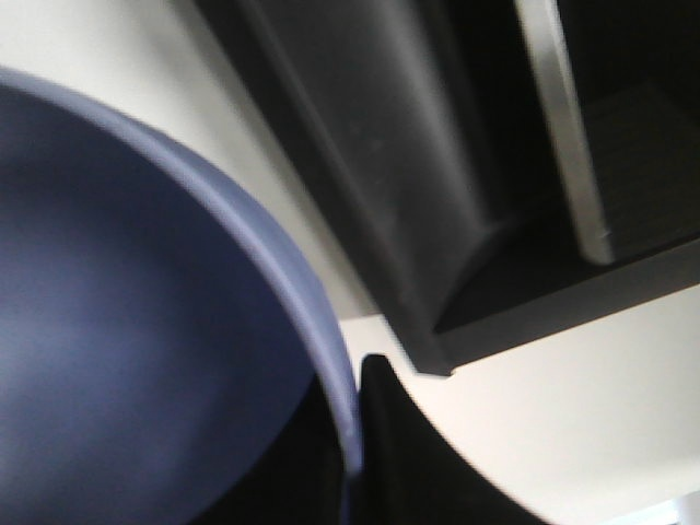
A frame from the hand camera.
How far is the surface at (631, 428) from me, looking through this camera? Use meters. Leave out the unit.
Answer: 0.55
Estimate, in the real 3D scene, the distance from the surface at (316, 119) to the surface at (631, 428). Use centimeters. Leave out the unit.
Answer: 47
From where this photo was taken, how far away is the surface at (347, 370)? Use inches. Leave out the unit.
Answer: 4
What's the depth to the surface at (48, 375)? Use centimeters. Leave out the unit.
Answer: 16
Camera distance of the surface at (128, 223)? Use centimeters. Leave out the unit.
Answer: 15
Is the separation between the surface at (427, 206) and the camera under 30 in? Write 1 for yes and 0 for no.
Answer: 1
